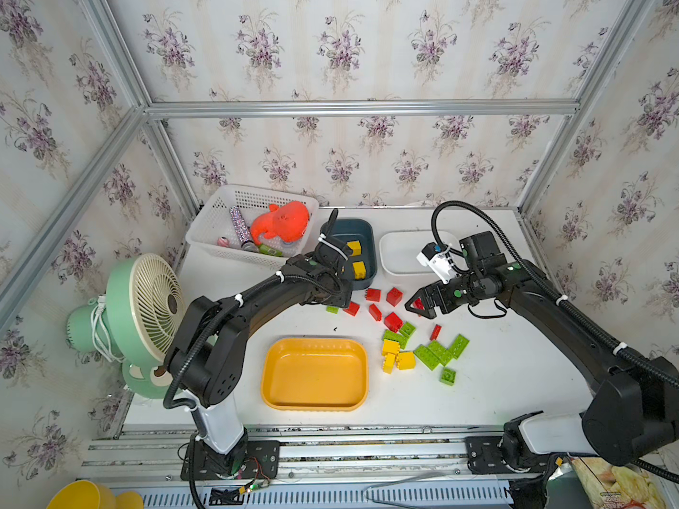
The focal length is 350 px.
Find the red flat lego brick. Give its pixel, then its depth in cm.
(373, 310), 95.8 cm
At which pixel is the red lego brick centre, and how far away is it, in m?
(393, 321), 0.937 m
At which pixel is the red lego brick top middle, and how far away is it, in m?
(394, 296), 0.976 m
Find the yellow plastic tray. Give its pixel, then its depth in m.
(323, 373), 0.873 m
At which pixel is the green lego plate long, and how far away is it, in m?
(423, 352), 0.896 m
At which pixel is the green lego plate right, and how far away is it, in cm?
(460, 342), 92.3 cm
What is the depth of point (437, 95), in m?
1.011
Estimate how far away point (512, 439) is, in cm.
66.5
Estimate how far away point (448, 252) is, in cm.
73.8
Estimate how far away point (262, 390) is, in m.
0.779
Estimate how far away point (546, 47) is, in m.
0.897
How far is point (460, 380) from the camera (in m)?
0.861
